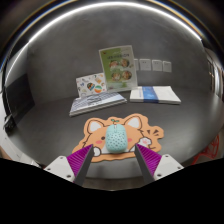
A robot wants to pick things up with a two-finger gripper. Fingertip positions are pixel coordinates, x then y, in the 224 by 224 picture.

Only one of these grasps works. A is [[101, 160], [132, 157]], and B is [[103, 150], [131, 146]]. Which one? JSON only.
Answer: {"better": "B", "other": "misses"}

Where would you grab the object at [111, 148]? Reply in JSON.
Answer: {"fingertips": [[103, 141], [130, 139]]}

